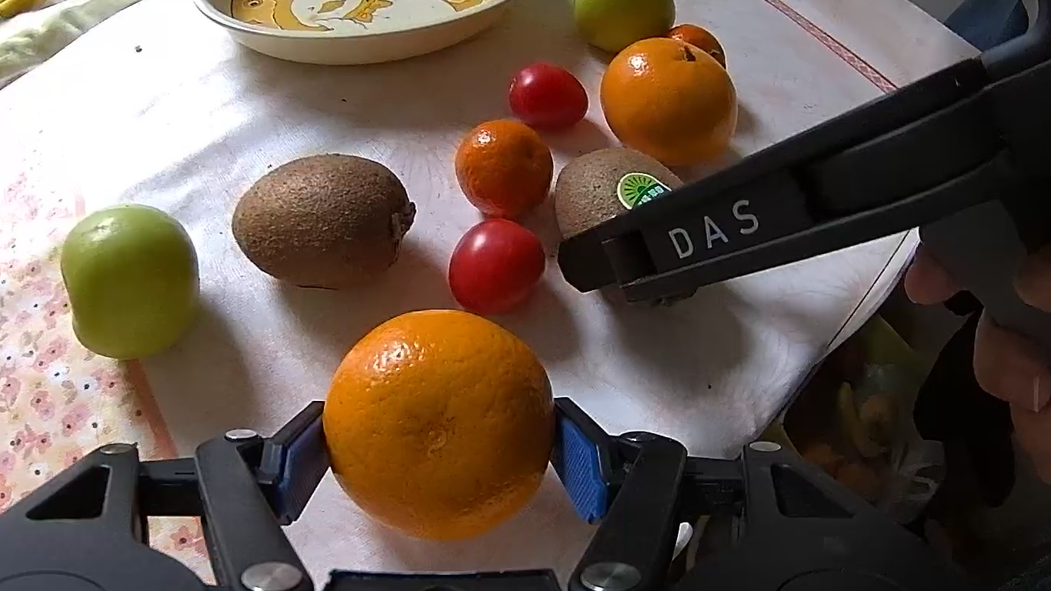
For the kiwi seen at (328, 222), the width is 6.0 centimeters.
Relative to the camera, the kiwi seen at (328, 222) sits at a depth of 17.7 centimeters.
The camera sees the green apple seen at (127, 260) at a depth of 16.5 centimeters.
